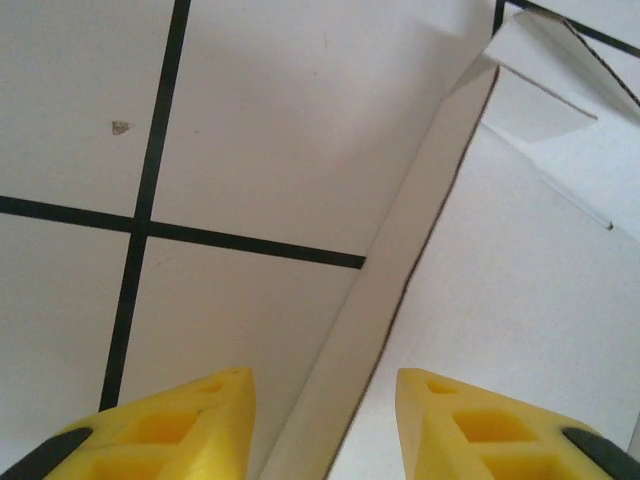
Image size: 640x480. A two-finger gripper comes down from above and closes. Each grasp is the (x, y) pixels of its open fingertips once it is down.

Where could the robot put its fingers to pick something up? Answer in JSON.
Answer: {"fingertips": [[392, 175], [453, 214]]}

